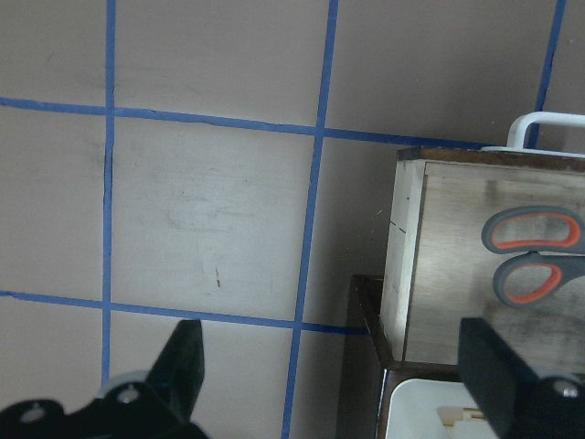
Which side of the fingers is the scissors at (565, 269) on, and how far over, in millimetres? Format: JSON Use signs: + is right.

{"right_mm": 219}

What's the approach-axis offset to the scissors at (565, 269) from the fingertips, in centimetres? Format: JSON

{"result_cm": 21.7}

